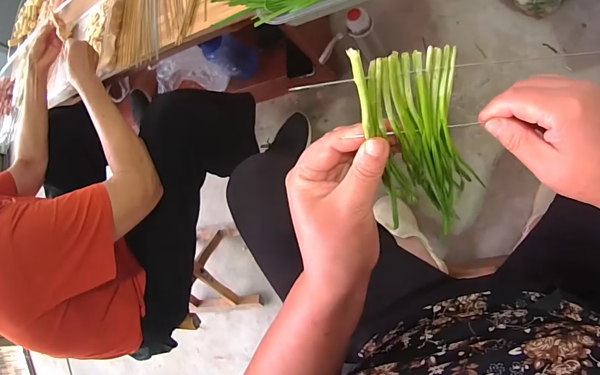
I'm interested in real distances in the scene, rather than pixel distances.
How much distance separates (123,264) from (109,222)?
172 mm

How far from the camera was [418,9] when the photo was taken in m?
0.921

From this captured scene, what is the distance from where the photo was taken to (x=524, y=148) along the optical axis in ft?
0.740

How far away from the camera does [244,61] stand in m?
0.950

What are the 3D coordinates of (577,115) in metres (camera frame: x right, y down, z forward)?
(0.174, -0.039, 0.186)

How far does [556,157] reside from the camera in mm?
208

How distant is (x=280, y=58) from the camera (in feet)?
3.187

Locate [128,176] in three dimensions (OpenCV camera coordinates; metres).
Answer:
(-0.276, -0.006, 0.557)

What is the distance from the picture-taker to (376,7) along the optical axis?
98.0cm

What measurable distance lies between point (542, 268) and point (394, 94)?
1.188ft

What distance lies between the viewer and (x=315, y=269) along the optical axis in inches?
11.17

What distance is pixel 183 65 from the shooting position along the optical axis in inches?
39.57

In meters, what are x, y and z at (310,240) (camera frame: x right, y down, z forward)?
(0.007, 0.040, 0.279)

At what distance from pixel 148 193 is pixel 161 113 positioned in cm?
13.7

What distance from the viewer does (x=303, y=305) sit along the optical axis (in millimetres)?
301
